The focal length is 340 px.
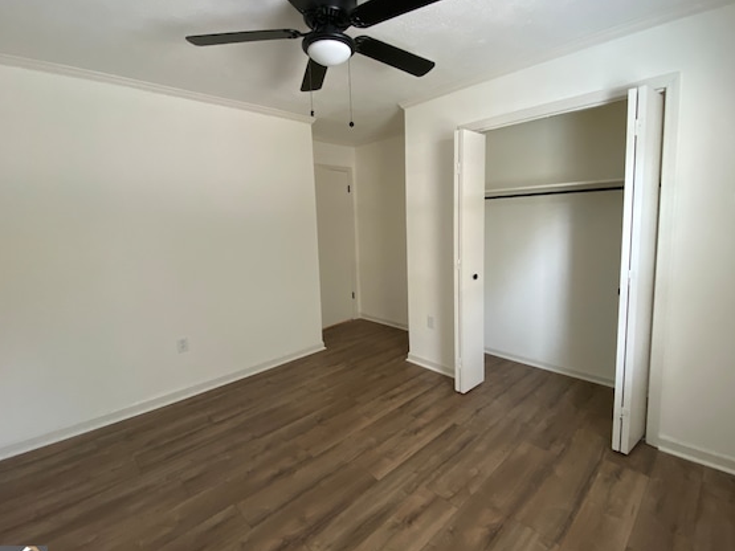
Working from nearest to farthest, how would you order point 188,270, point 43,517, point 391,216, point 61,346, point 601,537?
point 601,537, point 43,517, point 61,346, point 188,270, point 391,216

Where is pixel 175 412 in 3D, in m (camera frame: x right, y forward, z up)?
(-1.48, 2.72, -1.05)

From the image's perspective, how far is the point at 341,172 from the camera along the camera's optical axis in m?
4.60

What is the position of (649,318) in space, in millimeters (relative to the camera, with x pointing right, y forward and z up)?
(1684, 1977, -251)

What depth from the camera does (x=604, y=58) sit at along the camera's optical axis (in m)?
1.95

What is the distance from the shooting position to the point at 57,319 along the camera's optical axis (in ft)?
7.68

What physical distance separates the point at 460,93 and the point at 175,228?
8.42 feet

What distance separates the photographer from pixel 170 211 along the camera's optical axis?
272cm

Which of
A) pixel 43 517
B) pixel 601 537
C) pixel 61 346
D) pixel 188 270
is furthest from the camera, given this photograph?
pixel 188 270

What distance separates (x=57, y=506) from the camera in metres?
1.87

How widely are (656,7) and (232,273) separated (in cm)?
339

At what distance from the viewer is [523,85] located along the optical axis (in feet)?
7.55

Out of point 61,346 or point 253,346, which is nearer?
point 61,346

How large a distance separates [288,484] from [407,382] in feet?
4.45

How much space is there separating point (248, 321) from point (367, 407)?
4.62 feet

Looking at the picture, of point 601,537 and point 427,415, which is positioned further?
point 427,415

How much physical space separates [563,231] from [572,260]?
0.87 ft

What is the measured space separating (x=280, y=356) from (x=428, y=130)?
8.62ft

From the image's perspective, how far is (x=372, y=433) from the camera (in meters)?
2.33

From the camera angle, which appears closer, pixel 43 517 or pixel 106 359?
pixel 43 517

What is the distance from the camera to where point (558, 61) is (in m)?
2.13

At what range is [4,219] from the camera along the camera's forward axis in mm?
2132

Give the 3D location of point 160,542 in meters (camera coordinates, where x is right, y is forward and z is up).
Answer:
(-0.94, 1.64, -1.22)
